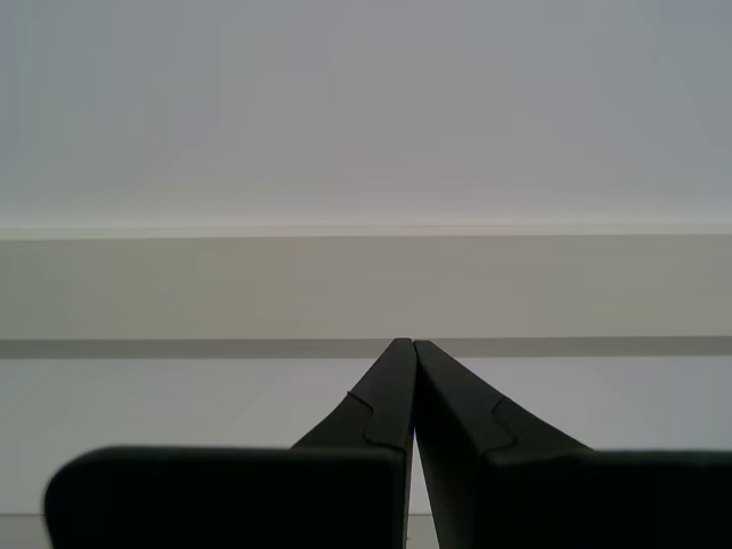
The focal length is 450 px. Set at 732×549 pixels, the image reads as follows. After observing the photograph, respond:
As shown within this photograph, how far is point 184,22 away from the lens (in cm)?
30.8

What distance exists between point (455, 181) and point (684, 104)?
0.168m

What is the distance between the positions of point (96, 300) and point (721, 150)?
50.3 centimetres

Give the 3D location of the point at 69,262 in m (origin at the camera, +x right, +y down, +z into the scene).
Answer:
(-0.241, -0.008, 0.362)

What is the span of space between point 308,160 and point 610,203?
0.232 m

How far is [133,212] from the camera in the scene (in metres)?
0.355

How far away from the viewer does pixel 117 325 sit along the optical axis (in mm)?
387

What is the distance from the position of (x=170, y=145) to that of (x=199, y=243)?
0.077 metres

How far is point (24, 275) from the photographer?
36.6 centimetres

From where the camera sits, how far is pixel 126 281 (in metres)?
0.371

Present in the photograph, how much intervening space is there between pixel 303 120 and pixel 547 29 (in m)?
0.177

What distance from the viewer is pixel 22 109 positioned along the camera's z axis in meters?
0.332

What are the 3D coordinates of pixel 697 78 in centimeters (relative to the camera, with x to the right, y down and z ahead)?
(22.9, -13.4, 30.8)

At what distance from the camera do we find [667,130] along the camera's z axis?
12.70 inches

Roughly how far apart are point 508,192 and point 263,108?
0.192 meters

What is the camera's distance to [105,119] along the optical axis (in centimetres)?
33.2

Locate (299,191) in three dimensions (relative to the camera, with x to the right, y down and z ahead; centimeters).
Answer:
(-5.1, -6.1, 34.5)

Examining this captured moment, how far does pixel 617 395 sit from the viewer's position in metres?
0.458
